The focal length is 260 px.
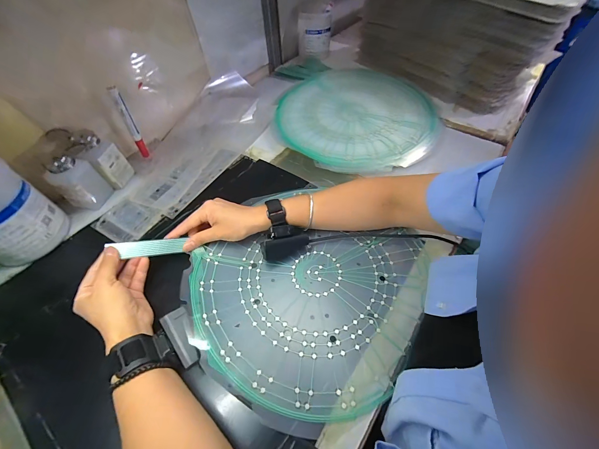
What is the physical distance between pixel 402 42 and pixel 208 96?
522 millimetres

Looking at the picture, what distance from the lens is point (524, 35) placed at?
0.483 metres

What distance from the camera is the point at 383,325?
0.333m

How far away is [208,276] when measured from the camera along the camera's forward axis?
0.370m

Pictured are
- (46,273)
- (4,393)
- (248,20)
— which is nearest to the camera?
(4,393)

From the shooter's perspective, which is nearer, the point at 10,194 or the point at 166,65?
the point at 10,194

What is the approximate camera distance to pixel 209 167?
1.783 ft

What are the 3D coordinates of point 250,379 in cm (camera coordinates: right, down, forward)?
(-5.5, 17.3, 28.8)

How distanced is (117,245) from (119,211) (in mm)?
151

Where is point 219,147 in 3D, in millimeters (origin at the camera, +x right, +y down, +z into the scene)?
(-180, -173, 582)

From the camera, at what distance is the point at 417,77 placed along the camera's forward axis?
2.200 ft

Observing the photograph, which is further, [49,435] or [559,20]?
[559,20]

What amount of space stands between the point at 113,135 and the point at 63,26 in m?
0.184

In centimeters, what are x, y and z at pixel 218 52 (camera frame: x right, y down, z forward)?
(-19.6, -41.8, 62.7)

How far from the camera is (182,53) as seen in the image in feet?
1.838

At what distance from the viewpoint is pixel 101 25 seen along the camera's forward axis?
0.475 m

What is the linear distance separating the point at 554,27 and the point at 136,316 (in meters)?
0.804

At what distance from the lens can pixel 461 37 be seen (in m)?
0.554

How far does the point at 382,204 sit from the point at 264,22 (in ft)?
2.057

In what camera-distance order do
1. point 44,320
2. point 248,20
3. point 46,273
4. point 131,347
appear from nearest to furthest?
point 131,347, point 44,320, point 46,273, point 248,20

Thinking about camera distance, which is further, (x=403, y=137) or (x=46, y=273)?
(x=403, y=137)

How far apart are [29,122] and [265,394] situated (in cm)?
53.5

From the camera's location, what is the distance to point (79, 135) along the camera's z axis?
1.446 feet
